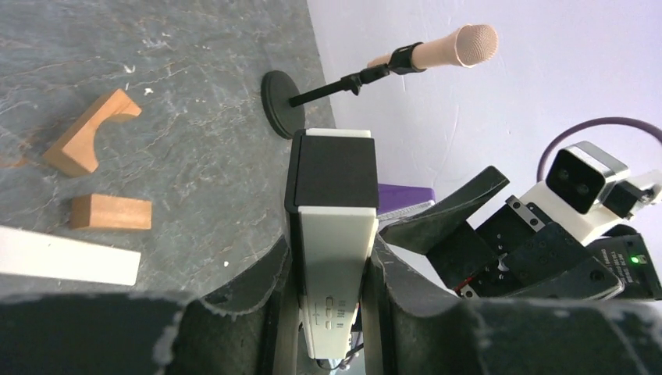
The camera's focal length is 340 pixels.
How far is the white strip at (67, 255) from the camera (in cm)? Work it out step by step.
True size ≈ 2.7 cm
Endpoints: (64, 278), (70, 240)
Size in the image = √((70 − 64)² + (278 − 240)²) = 38 px
Distance from the camera = focal length × true size / size in the image = 340 × 2.7 / 38 = 24.2 cm
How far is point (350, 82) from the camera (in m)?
0.50
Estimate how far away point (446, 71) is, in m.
0.75
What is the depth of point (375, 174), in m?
0.09
